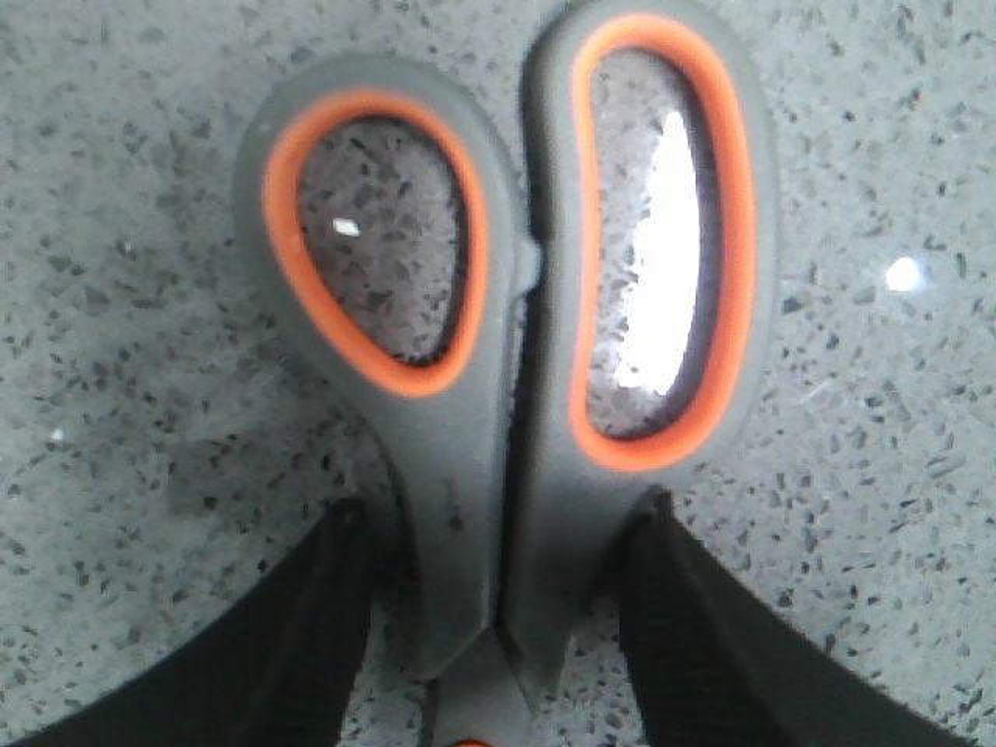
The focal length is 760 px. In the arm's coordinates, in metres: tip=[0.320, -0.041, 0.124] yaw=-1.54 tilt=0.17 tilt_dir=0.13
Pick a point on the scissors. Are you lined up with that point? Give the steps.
Scissors: pixel (517, 528)
Where the gripper would land: (496, 559)
Error right in the image ≈ 0.003 m
Error up in the image ≈ 0.004 m
Image right, in the arm's axes = (cos(yaw), sin(yaw)) = (cos(-1.54), sin(-1.54)) = (0.031, -1.000)
Image up, in the arm's axes = (-sin(yaw), cos(yaw)) = (1.000, 0.031)
Move = error right × image right + error up × image up = 0.003 × (0.031, -1.000) + 0.004 × (1.000, 0.031) = (0.004, -0.003) m
New position = tip + move = (0.320, -0.041) + (0.004, -0.003) = (0.324, -0.044) m
Length of the move = √(0.004² + (-0.003)²) = 0.005 m
Lined up (within 0.02 m)? 0.005 < 0.02, so yes
